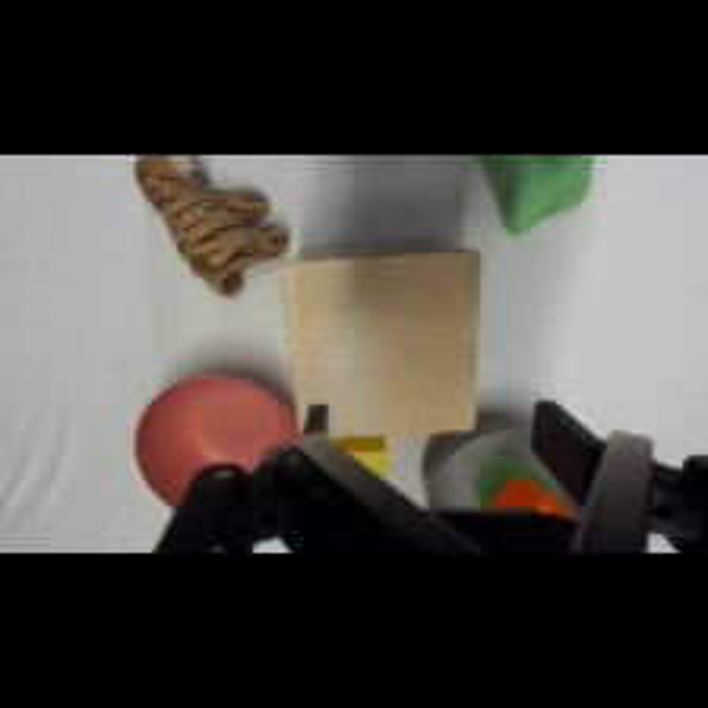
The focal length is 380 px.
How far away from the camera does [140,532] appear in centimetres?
48.8

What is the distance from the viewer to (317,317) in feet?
0.987

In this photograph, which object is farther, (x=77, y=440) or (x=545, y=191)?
(x=77, y=440)

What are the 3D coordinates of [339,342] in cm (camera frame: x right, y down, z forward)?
(-1.3, -1.3, 30.7)

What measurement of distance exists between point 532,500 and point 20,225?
0.576 metres

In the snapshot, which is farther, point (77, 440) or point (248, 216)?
point (77, 440)

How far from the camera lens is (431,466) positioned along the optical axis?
0.448 m

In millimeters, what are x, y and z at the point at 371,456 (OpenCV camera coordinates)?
(17, 103, 402)

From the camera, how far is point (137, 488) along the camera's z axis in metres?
0.468

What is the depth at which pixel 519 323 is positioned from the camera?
40.8 centimetres

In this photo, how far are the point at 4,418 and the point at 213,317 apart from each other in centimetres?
27.8

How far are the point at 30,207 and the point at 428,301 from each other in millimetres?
396

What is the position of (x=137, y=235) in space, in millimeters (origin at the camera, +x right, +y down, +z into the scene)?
(-217, -123, 381)

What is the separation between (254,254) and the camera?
0.337 meters

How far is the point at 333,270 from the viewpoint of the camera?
29.0cm

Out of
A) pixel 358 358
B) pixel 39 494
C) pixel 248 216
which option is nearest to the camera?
pixel 358 358

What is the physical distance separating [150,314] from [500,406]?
398 mm

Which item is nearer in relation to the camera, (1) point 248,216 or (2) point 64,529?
(1) point 248,216

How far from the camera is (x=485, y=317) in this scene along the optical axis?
40.5 cm

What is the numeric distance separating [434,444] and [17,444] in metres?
0.491

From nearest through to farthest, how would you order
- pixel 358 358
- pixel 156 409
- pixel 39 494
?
1. pixel 358 358
2. pixel 156 409
3. pixel 39 494

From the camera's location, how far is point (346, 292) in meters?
0.295

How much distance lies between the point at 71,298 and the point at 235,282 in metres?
0.181
